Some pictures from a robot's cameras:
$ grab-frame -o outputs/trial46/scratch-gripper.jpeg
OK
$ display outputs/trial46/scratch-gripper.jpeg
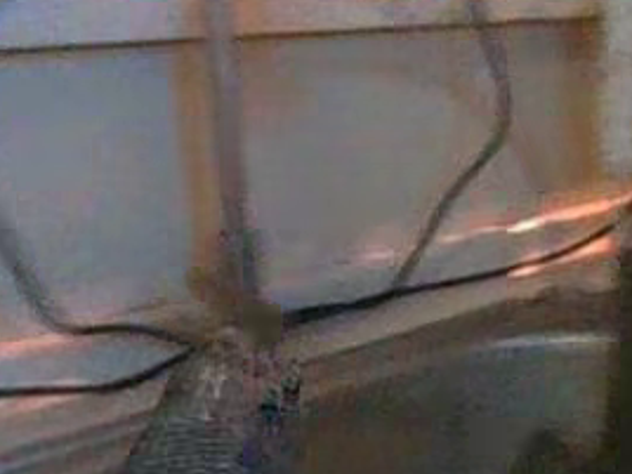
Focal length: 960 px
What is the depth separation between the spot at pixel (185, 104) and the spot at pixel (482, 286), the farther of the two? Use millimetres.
About 142 mm.
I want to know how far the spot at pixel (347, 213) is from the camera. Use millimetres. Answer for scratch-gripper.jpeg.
About 684 mm.
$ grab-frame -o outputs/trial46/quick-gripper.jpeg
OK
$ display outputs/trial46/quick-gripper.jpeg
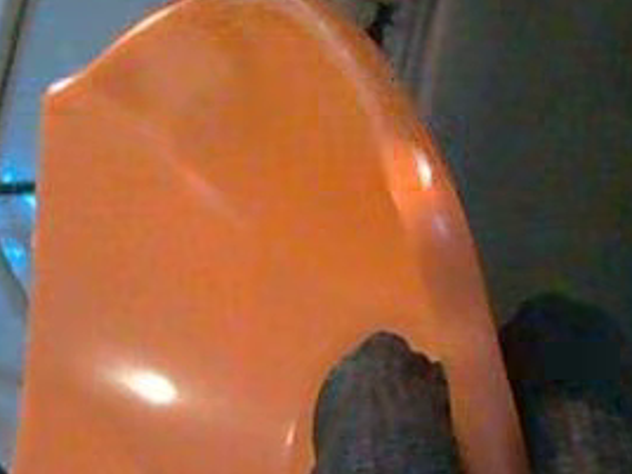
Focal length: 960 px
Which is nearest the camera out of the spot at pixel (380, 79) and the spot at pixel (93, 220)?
The spot at pixel (380, 79).
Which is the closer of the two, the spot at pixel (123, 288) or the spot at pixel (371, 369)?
The spot at pixel (371, 369).
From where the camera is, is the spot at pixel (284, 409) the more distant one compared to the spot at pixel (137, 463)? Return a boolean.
False
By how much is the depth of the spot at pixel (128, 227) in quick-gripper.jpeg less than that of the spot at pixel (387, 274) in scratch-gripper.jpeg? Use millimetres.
513 mm.
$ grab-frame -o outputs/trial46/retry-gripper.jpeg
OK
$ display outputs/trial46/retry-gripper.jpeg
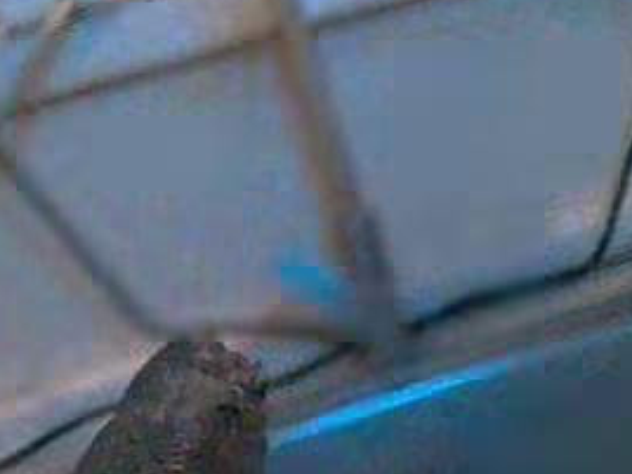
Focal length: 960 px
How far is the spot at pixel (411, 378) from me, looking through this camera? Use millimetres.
About 532 mm.
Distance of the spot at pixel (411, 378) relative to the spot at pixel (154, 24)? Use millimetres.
About 243 mm.
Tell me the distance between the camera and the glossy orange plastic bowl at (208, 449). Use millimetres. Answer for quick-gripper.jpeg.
About 201 mm.
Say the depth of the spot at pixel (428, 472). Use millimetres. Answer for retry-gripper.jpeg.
About 523 mm.
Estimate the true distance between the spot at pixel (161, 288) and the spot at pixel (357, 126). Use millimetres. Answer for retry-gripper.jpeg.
About 153 mm.
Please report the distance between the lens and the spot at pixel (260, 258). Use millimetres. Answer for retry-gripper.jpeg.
About 578 mm.
